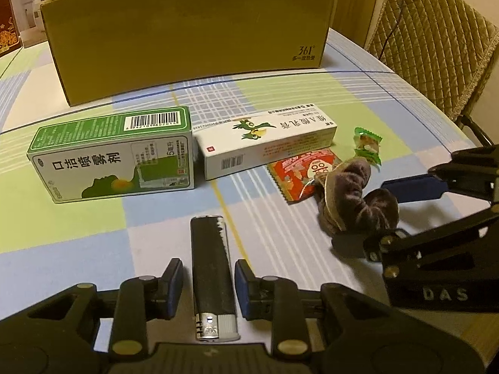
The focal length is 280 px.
(1) Given that the white box @ (264, 142) won't move, must the green box @ (115, 157) go left or right to reach it?
Solution: right
(2) Is the white box @ (264, 142) too wide for the jaws at an opening of 2 centimeters? Reply YES or NO.
Solution: YES
(3) Toward which side of the frame must the black lighter be moved to get to the green box @ (115, 157)? Say left or right.
Solution: left
(4) On screen, must the black lighter move down or up to reach the white box @ (264, 142)?
Solution: up
